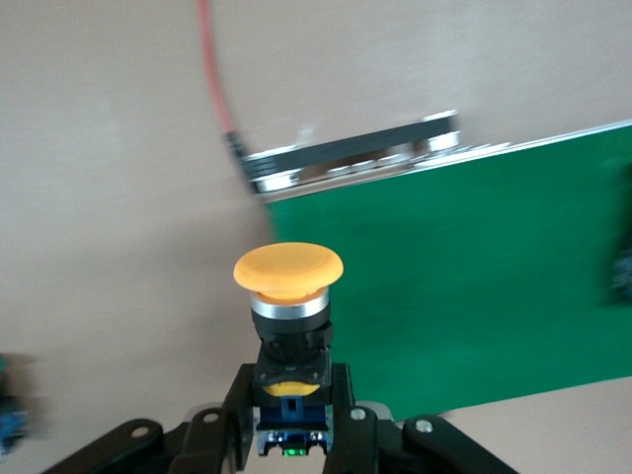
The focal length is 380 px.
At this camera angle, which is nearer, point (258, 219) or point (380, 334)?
point (380, 334)

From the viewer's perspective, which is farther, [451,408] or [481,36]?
[481,36]

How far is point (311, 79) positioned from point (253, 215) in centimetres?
10.2

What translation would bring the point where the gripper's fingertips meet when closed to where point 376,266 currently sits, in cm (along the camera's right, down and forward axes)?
(4.2, -4.8, 4.9)

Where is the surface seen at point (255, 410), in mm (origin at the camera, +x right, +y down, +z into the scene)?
(-23, 61, 139)

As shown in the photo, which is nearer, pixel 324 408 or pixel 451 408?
pixel 324 408

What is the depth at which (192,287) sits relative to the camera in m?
0.292

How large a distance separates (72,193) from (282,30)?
0.618ft

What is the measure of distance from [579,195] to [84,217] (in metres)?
0.321

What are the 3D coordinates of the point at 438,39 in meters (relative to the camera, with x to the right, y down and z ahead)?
(0.079, -0.134, 0.251)

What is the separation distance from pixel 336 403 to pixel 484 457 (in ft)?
0.158

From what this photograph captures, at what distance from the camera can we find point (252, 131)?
0.265m

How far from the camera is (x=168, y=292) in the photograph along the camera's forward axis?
0.959 ft

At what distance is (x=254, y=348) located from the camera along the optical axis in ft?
0.994

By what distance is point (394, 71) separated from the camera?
10.06 inches

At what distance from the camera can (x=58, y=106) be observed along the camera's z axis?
26.2 cm

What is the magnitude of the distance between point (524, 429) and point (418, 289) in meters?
0.204

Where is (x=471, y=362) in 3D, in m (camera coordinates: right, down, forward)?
(0.089, 0.071, 0.223)

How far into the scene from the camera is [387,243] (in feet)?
0.688

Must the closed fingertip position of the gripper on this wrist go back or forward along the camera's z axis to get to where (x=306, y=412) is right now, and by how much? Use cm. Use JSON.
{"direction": "back", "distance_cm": 3.5}

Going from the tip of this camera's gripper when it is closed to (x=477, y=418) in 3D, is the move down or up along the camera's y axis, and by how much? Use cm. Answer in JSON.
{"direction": "down", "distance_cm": 8.5}

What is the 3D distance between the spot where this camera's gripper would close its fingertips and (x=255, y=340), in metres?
0.144

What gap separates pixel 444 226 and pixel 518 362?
9.4 cm

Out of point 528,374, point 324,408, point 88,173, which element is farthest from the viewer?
point 88,173

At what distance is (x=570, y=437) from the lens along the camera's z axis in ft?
1.051

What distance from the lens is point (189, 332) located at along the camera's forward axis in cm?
30.0

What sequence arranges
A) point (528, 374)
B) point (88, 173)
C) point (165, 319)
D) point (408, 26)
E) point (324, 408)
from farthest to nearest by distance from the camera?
1. point (165, 319)
2. point (88, 173)
3. point (408, 26)
4. point (528, 374)
5. point (324, 408)
